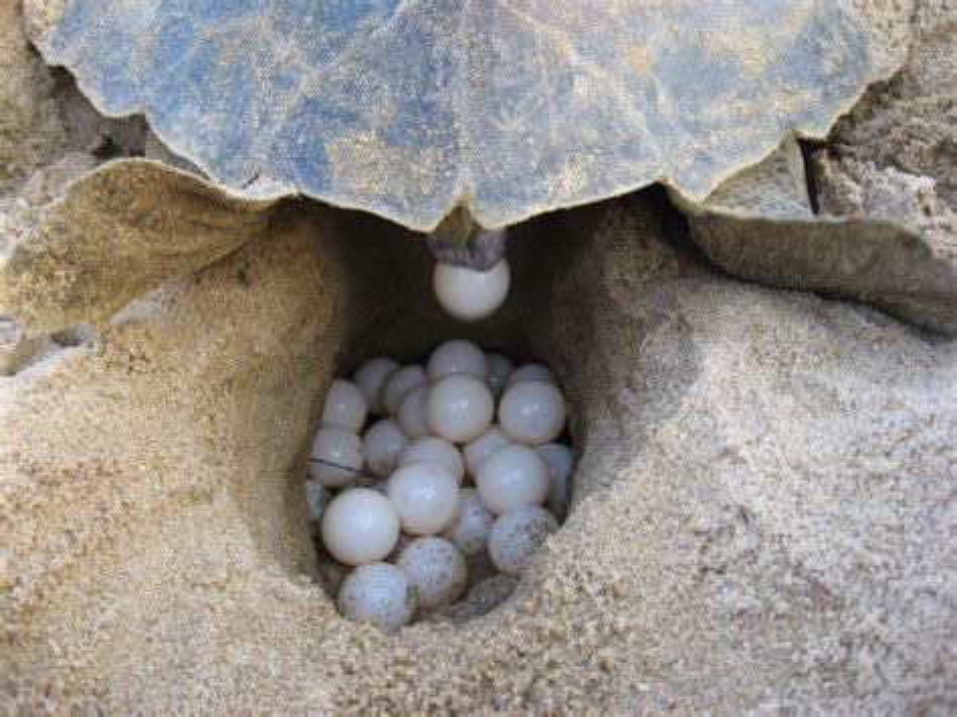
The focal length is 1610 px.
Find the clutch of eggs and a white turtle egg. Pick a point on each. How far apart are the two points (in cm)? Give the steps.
Clutch of eggs: pixel (437, 475), depth ≈ 88.8 cm
White turtle egg: pixel (558, 475), depth ≈ 90.7 cm
Offset in the image plane ≈ 6.8 cm
Depth offset = 90.7 - 88.8 = 1.9 cm
Total distance = sqrt(offset in the image plane^2 + depth offset^2) = sqrt(6.8^2 + 1.9^2) = 7.1 cm
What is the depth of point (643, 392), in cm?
82.3
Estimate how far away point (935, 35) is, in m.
0.958
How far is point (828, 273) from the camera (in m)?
0.818
